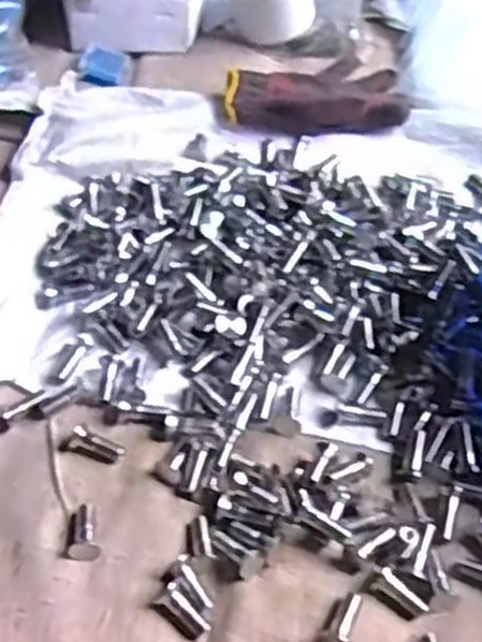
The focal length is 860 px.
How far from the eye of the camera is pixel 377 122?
0.821 meters

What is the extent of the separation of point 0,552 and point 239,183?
0.363 m

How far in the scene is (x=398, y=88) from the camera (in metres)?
0.873

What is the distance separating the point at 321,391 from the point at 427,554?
0.465 feet

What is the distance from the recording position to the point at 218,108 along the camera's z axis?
2.681 feet

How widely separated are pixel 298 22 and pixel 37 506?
0.592m

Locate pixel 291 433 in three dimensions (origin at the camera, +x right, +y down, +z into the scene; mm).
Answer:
(35, 79, 607)

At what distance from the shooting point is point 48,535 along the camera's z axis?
21.59 inches

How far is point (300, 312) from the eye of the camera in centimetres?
65.5

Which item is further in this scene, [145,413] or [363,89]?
[363,89]

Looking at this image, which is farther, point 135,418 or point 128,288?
point 128,288

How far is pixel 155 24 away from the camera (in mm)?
895

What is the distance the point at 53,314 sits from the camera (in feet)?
2.263

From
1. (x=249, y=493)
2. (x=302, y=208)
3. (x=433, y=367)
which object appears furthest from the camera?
(x=302, y=208)

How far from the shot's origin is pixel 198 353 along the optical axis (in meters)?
0.647

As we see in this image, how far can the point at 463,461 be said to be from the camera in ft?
1.931

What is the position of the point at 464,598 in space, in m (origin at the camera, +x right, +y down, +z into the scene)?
(0.140, 0.174, 0.538)

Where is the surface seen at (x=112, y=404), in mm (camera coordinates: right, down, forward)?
(-92, 59, 615)

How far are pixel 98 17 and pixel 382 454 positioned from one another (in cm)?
55.9

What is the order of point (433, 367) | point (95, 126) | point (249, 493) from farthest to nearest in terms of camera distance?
point (95, 126), point (433, 367), point (249, 493)

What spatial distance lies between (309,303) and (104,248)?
181mm

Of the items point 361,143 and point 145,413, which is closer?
point 145,413

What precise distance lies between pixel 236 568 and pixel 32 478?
6.00 inches
